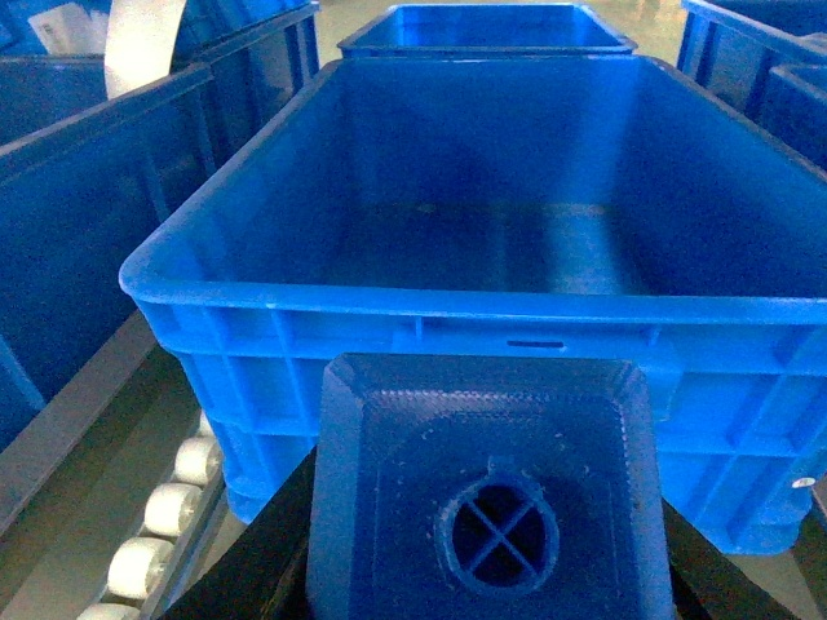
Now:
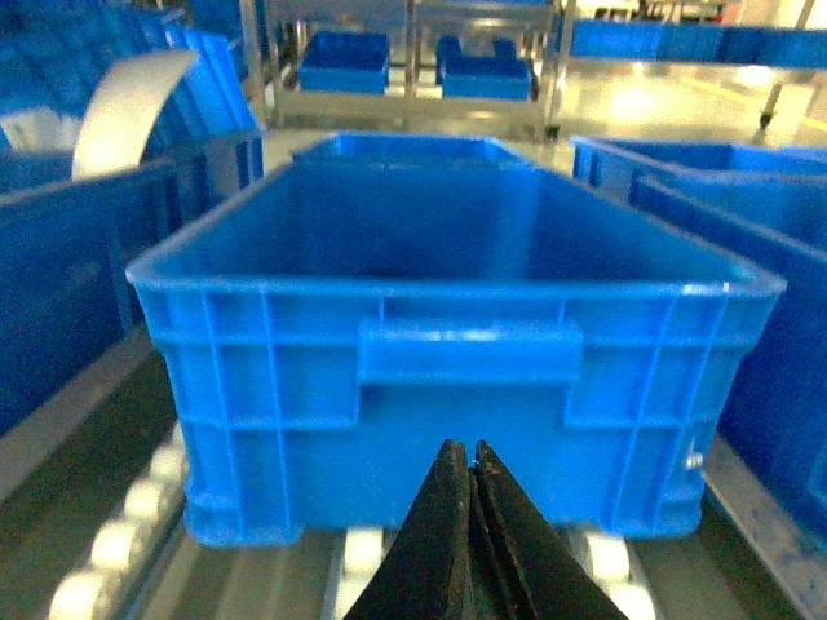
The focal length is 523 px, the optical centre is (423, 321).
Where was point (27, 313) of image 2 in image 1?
[65, 262]
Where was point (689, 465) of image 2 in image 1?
[794, 488]
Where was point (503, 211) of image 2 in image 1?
[589, 112]
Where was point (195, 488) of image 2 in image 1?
[230, 475]
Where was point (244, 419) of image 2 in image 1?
[270, 423]
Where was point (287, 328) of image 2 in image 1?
[308, 341]
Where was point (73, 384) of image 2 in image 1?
[122, 329]
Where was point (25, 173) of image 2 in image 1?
[60, 82]
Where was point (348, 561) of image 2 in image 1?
hidden
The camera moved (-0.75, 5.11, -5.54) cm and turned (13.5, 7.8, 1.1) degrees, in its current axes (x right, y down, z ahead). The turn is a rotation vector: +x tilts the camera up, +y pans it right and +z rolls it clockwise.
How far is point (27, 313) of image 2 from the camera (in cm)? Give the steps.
Same point in image 1: (65, 262)
Lens distortion: small
With the camera's turn undone = (65, 262) rotated by (-13.5, -7.8, -1.1) degrees = (-52, 395)
Shift in y = 395 - 313 = 82 px
Pixels from centre = 395 - 321 = 74 px
Depth = (focal length · move down - pixels from centre · move ahead) / shift = (523 · 5.11 - 74 · (-5.54)) / 82 = (2672.53 - (-409.96)) / 82 = 3082.49 / 82 = 37.6 cm
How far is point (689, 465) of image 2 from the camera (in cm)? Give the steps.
Same point in image 1: (794, 488)
Lens distortion: small
With the camera's turn undone = (794, 488) rotated by (-13.5, -7.8, -1.1) degrees = (731, 609)
Shift in y = 609 - 465 = 144 px
Pixels from centre = 609 - 321 = 288 px
Depth = (focal length · move down - pixels from centre · move ahead) / shift = (523 · 5.11 - 288 · (-5.54)) / 144 = (2672.53 - (-1595.52)) / 144 = 4268.05 / 144 = 29.6 cm
